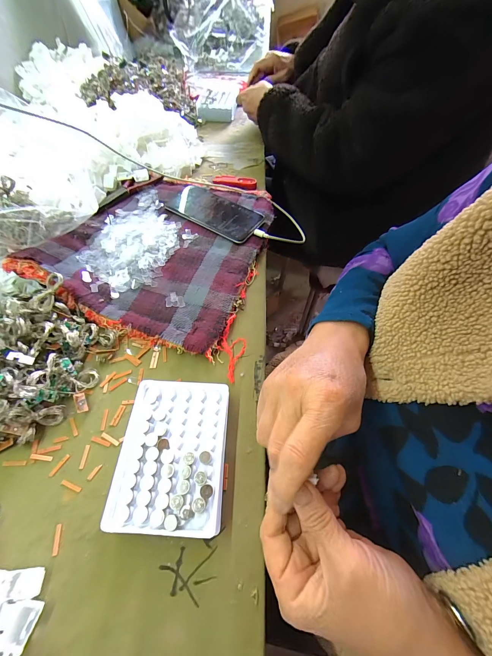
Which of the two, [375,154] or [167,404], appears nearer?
[167,404]

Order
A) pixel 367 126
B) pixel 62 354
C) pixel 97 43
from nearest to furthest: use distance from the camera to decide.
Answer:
pixel 62 354
pixel 367 126
pixel 97 43

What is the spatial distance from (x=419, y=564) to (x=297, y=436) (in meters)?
0.18

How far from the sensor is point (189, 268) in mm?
393

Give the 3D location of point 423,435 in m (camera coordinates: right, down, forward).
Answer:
(0.144, 0.088, 0.223)

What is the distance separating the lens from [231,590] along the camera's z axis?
21.8 centimetres

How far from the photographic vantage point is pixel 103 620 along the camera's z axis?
0.21m

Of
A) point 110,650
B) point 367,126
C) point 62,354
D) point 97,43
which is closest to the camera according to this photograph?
point 110,650

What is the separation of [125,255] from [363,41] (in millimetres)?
515

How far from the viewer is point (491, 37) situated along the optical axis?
406 mm

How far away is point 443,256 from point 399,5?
0.48 m

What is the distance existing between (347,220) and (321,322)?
495 mm

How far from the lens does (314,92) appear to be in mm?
537

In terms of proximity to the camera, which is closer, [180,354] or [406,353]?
[406,353]

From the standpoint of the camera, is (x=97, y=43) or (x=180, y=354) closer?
(x=180, y=354)

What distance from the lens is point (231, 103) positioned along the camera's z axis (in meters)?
0.71

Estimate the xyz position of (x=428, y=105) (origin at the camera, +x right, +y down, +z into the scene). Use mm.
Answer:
(301, -367, 452)

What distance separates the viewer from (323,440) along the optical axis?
0.17 meters

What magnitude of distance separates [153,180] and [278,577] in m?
0.58

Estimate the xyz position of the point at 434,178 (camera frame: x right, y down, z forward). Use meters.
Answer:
(0.392, -0.311, 0.570)

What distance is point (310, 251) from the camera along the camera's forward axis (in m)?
0.72

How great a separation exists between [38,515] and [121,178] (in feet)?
1.73

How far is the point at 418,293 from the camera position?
216 millimetres
